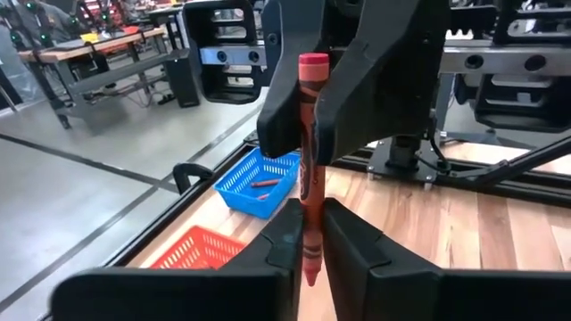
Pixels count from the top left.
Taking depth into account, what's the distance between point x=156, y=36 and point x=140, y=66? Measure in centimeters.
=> Just about 50.2 centimeters.
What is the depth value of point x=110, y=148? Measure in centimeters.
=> 287.2 centimeters or so.
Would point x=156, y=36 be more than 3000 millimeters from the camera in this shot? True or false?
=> True
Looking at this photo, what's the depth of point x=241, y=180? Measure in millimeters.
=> It's 588 millimeters away.
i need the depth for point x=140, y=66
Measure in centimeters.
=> Approximately 337.4 centimeters.
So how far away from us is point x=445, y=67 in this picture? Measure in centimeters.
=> Depth: 12.3 centimeters.
